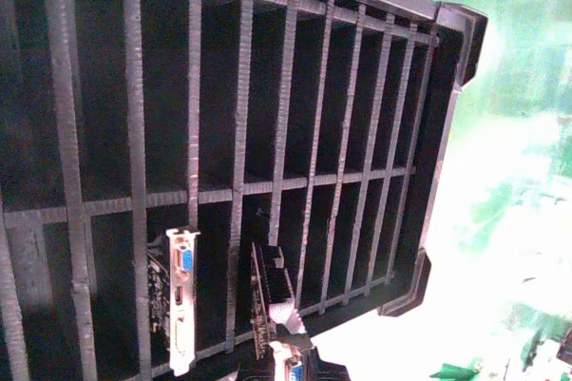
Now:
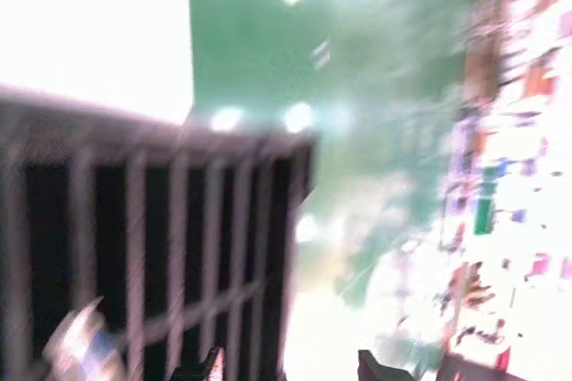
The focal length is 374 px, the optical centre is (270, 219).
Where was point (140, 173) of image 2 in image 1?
[330, 34]
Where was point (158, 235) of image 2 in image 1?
[334, 99]
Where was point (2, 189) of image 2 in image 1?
[240, 29]
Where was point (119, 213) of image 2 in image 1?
[308, 71]
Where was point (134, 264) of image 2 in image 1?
[316, 119]
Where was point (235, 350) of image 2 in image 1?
[380, 225]
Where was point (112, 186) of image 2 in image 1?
[306, 46]
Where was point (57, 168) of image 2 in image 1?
[272, 20]
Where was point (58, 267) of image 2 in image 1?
[261, 111]
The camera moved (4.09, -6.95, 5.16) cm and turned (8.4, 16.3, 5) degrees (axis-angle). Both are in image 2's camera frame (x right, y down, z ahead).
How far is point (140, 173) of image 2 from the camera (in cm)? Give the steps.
Match in image 1: (330, 34)
Lens distortion: small
Corrected for the turn = (330, 34) rotated by (-8.4, -16.3, -5) degrees = (209, 98)
Shift in y = 98 − 173 = -75 px
Pixels from centre = 98 − 219 = -121 px
Depth = (focal length × move down − pixels from centre × move ahead) / shift = (374 × (-6.95) − (-121) × 5.16) / (-75) = (-2599.3 − (-624.36)) / (-75) = -1974.94 / (-75) = 26.3 cm
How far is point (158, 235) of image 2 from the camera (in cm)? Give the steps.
Match in image 1: (334, 99)
Lens distortion: small
Corrected for the turn = (334, 99) rotated by (-8.4, -16.3, -5) degrees = (218, 157)
Shift in y = 157 − 235 = -78 px
Pixels from centre = 157 − 219 = -62 px
Depth = (focal length × move down − pixels from centre × move ahead) / shift = (374 × (-6.95) − (-62) × 5.16) / (-78) = (-2599.3 − (-319.92)) / (-78) = -2279.38 / (-78) = 29.2 cm
